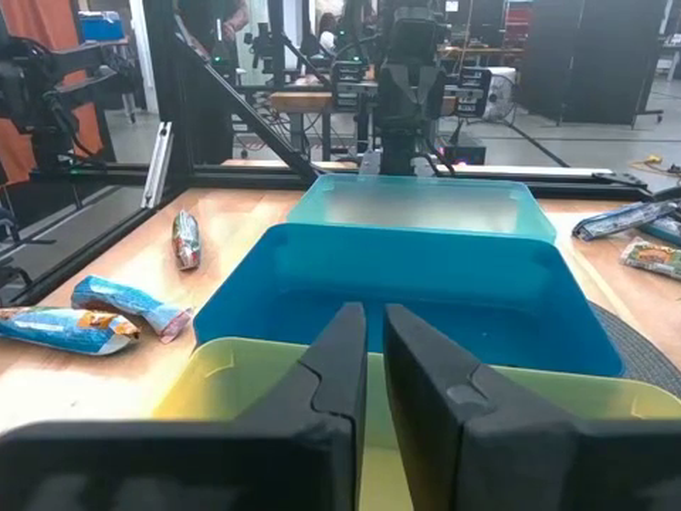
What's the depth of the spot at pixel [163, 102] in this frame in cm? Digits only.
72.1

Please tell me the depth of the spot at pixel [268, 304] as seen from the camera. Use cm. Digits only.
42.1

What depth would a depth sensor at the camera report for the spot at pixel [60, 85] in cm? Digits only.
75.6

Can you tell me whether the spot at pixel [87, 341] or the spot at pixel [61, 68] is closer to the camera?
spot at pixel [87, 341]

